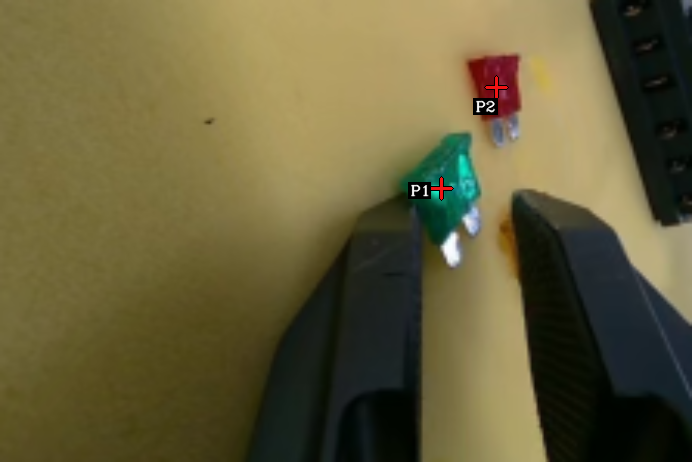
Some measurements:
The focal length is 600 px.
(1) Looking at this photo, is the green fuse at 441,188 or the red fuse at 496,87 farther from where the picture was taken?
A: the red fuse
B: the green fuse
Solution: A
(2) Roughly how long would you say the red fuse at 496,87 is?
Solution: 2.0cm
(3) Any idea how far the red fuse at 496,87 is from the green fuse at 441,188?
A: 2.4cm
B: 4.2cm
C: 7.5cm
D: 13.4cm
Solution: B
